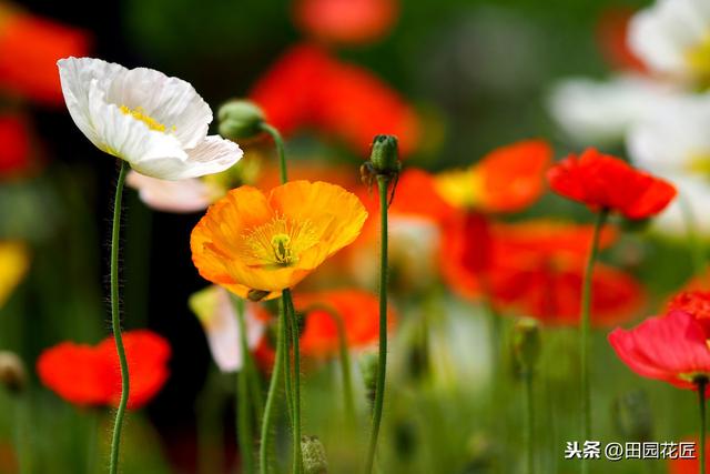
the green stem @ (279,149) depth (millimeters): 781
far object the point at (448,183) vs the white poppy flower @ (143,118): point at (448,183)
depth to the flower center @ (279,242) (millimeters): 740
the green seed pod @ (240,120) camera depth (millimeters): 809
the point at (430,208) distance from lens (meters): 0.993
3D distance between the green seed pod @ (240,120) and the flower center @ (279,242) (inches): 3.5
